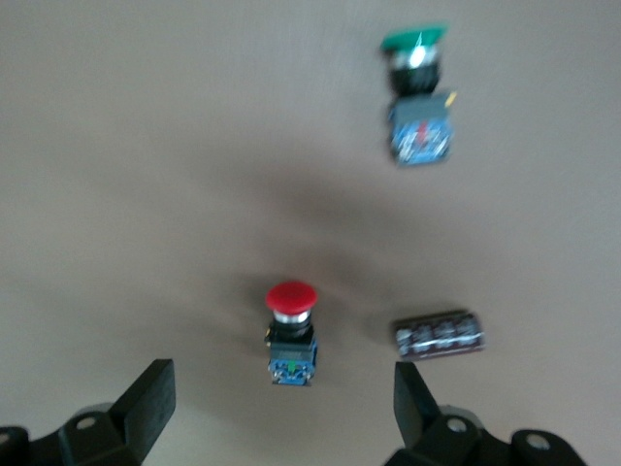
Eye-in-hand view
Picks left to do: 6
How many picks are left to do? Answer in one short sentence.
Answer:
There are 6 picks left to do.
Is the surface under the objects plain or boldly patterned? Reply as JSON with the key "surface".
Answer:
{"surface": "plain"}
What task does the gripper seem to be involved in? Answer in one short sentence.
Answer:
It seems to be getting ready to pick up small parts from a flat surface.
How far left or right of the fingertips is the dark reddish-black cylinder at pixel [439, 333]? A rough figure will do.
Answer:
right by 11 centimetres
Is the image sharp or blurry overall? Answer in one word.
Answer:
Blurry
